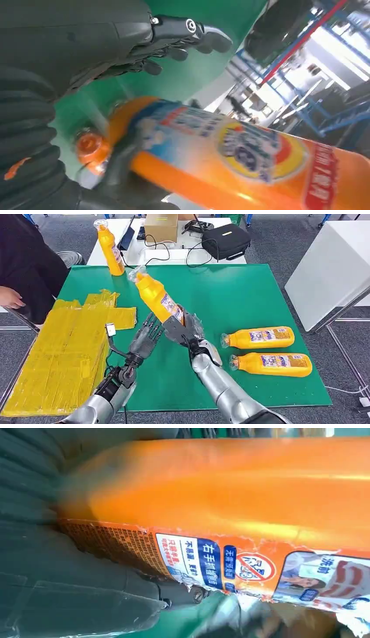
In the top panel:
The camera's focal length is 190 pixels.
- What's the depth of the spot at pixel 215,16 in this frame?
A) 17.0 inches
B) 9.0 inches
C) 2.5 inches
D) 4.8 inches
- A) 17.0 inches
